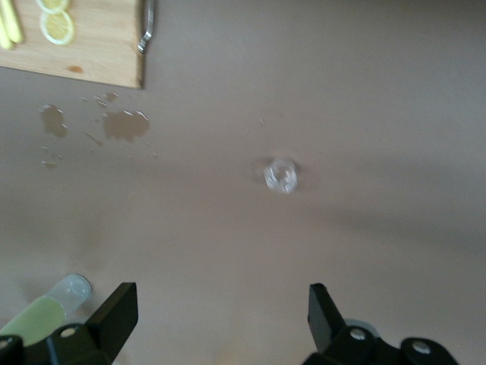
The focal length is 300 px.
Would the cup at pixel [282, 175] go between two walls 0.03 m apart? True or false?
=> false
